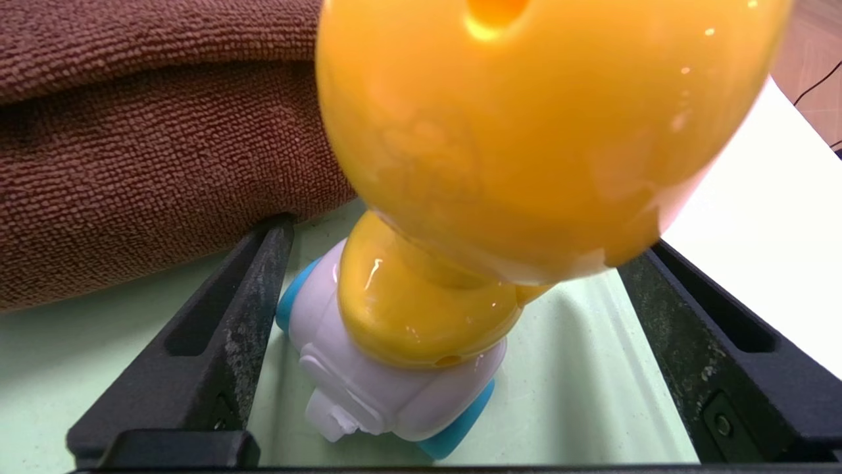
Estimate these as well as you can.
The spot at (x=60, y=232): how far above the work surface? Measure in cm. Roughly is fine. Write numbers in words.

Four centimetres

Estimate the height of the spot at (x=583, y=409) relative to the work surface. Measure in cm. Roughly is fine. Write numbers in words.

Zero centimetres

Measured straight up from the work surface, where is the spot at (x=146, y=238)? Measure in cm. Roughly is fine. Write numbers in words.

Three centimetres

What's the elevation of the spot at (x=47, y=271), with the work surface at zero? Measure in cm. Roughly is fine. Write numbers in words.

Three centimetres

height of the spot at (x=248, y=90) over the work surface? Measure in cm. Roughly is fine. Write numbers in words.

Six centimetres

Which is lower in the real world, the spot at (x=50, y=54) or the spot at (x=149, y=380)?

The spot at (x=149, y=380)

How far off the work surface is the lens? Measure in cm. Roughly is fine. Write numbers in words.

Twelve centimetres

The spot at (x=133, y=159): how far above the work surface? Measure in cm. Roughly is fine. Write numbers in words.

Five centimetres

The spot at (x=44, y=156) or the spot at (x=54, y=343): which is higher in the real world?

The spot at (x=44, y=156)

